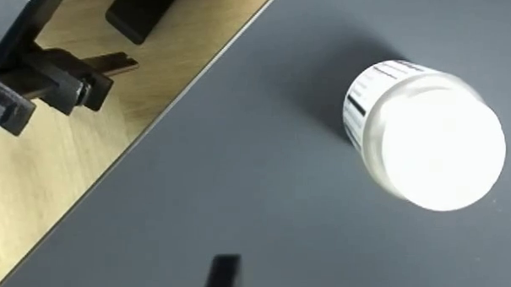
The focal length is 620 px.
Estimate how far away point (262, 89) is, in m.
0.312
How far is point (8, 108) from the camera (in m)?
0.277
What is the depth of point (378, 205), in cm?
33.2
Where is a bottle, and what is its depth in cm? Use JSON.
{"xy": [429, 143], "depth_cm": 21.1}
